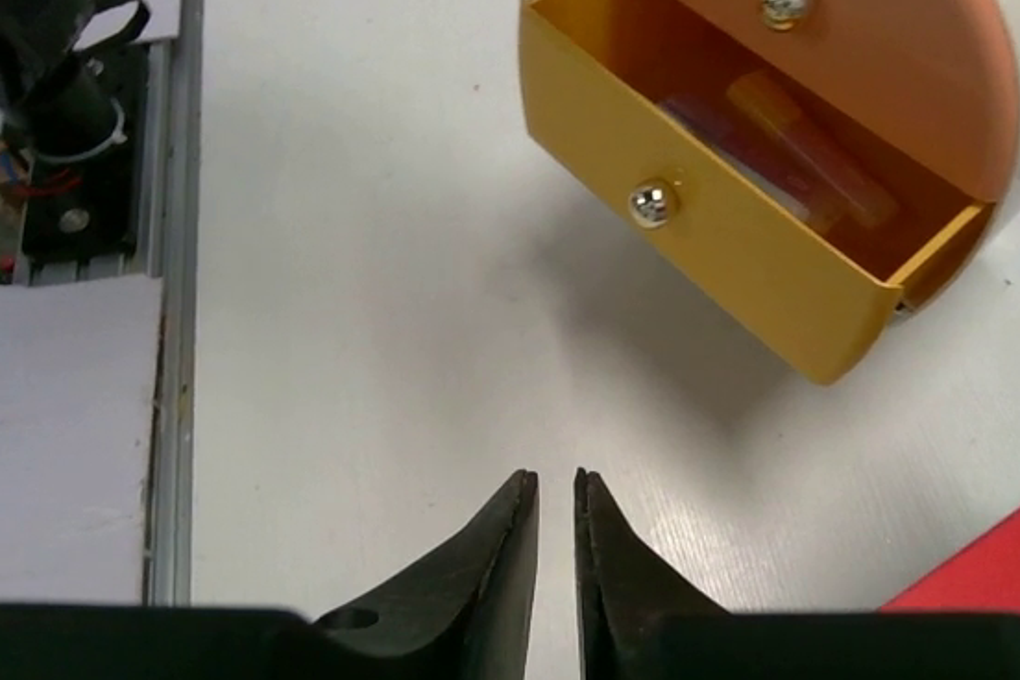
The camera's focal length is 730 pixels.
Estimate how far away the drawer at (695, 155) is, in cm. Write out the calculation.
True size ≈ 22.5 cm
Endpoints: (520, 40), (917, 303)
Apparent size = √((917 − 520)² + (303 − 40)²) = 476 px
Depth = focal length × true size ÷ apparent size = 730 × 22.5 ÷ 476 = 34.5 cm
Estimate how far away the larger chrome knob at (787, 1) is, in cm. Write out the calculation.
True size ≈ 2.1 cm
Endpoints: (762, 1), (815, 1)
Apparent size = 815 − 762 = 53 px
Depth = focal length × true size ÷ apparent size = 730 × 2.1 ÷ 53 = 28.9 cm
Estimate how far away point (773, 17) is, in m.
0.29
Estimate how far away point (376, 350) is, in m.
0.46
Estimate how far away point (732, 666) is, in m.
0.03
